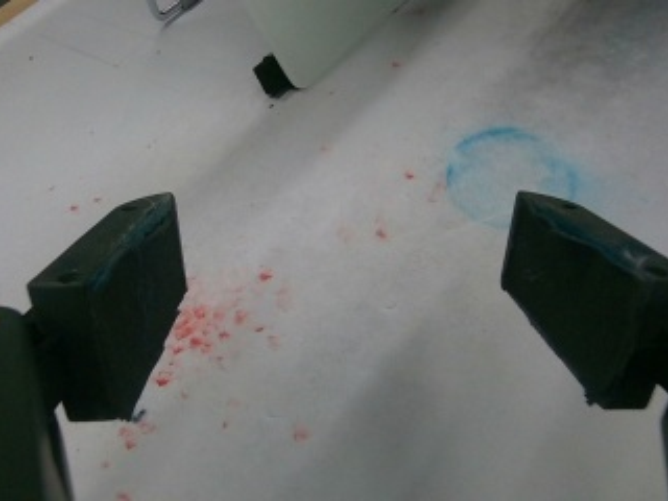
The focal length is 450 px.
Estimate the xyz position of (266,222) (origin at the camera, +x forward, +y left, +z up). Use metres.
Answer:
(0.185, 0.028, 0.011)

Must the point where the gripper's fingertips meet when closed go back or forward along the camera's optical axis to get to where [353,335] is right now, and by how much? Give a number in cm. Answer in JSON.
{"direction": "forward", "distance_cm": 4.4}

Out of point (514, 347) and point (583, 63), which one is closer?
point (514, 347)

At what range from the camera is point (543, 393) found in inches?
5.14

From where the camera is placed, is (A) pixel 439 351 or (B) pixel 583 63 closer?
(A) pixel 439 351

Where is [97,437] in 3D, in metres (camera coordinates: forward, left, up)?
(0.149, 0.080, -0.063)

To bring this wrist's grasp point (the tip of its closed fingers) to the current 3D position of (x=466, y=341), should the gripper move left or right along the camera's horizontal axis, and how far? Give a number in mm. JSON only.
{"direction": "right", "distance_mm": 40}

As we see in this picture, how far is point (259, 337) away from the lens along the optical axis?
158mm

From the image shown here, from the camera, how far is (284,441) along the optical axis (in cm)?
13.7

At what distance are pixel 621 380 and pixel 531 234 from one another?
0.107 ft

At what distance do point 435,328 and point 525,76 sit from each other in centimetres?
12.5

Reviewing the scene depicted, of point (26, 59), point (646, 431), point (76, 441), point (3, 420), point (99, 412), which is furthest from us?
point (26, 59)

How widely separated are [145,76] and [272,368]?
20.3 centimetres

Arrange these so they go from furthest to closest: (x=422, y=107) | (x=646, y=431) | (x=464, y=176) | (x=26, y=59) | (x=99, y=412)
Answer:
1. (x=26, y=59)
2. (x=422, y=107)
3. (x=464, y=176)
4. (x=646, y=431)
5. (x=99, y=412)

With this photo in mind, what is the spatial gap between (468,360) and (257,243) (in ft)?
0.29

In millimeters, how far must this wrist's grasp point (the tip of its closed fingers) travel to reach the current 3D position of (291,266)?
67

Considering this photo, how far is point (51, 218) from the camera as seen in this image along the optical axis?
0.21m

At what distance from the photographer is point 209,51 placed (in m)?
0.26

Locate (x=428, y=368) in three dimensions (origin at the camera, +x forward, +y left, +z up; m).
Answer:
(0.141, -0.029, -0.036)

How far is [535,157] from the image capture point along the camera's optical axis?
17.5 centimetres

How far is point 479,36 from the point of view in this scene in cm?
22.0

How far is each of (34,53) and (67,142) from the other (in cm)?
12.1

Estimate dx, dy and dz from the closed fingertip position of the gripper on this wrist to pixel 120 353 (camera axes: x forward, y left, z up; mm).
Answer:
(-29, 40, -23)

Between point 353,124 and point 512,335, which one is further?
point 353,124

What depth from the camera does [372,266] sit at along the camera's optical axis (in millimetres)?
164

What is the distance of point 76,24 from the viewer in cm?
32.1
